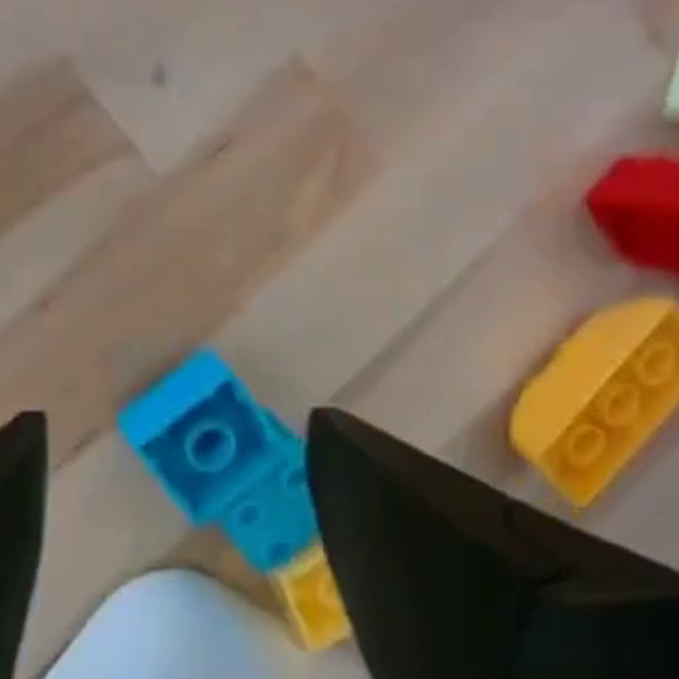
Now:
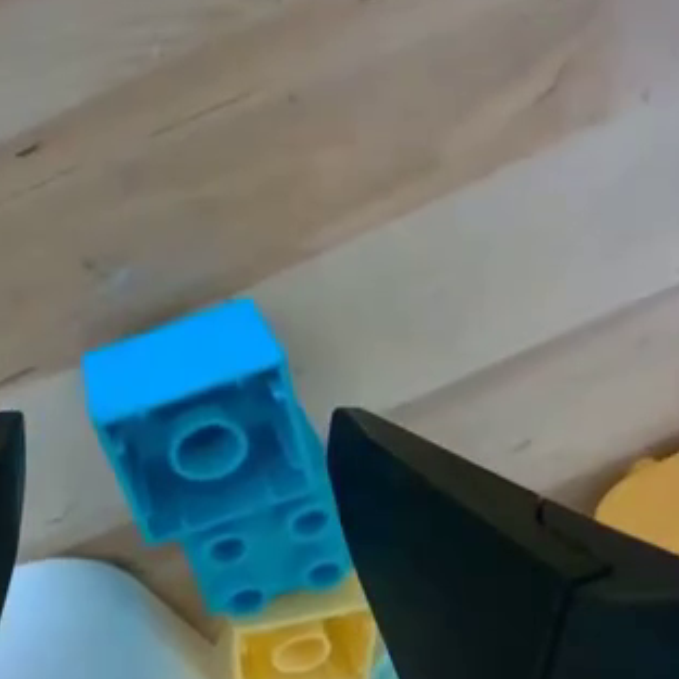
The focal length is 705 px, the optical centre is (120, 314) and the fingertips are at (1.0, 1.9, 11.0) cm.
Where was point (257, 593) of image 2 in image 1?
[283, 544]
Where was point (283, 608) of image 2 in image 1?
[307, 551]
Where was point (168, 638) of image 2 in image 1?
[247, 621]
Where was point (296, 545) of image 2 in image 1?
[294, 498]
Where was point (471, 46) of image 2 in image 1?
[279, 163]
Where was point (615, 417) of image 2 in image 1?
[496, 352]
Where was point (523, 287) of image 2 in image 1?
[383, 284]
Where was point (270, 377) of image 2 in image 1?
[229, 386]
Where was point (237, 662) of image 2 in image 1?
[294, 608]
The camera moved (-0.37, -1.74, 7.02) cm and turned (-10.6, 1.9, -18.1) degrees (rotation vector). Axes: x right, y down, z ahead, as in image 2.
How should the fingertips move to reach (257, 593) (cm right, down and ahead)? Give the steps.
Same point in image 1: (283, 544)
Lens distortion: small
Corrected for the turn = (283, 544) rotated by (10.6, -1.9, 18.1) degrees = (197, 441)
Parallax in y = 441 − 593 = -152 px
Pixels from centre = 441 − 314 = 127 px
Depth = (focal length × move down − pixels from centre × move ahead) ÷ parallax = (705 × (-1.74) − 127 × 7.02) ÷ (-152) = (-1226.7 − 891.54) ÷ (-152) = -2118.24 ÷ (-152) = 13.9 cm
Right of the camera = (x − centre x) × depth ÷ focal length = (257 − 120) × 13.9 ÷ 705 = 2.7 cm
Down from the camera = (y − centre y) × depth ÷ focal length = (593 − 314) × 13.9 ÷ 705 = 5.5 cm
Offset = (right, down, depth) − fingertips = (2.7, 5.5, 13.9) − (1.0, 1.9, 11.0) = (1.7, 3.6, 2.9) cm
Between the fingers? no
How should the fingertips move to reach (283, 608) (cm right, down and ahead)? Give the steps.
Same point in image 1: (307, 551)
Lens distortion: small
Corrected for the turn = (307, 551) rotated by (10.6, -1.9, 18.1) degrees = (216, 453)
Parallax in y = 453 − 608 = -155 px
Pixels from centre = 453 − 314 = 139 px
Depth = (focal length × move down − pixels from centre × move ahead) ÷ parallax = (705 × (-1.74) − 139 × 7.02) ÷ (-155) = (-1226.7 − 975.78) ÷ (-155) = -2202.48 ÷ (-155) = 14.2 cm
Right of the camera = (x − centre x) × depth ÷ focal length = (283 − 120) × 14.2 ÷ 705 = 3.3 cm
Down from the camera = (y − centre y) × depth ÷ focal length = (608 − 314) × 14.2 ÷ 705 = 5.9 cm
Offset = (right, down, depth) − fingertips = (3.3, 5.9, 14.2) − (1.0, 1.9, 11.0) = (2.3, 4.0, 3.2) cm
Between the fingers? no
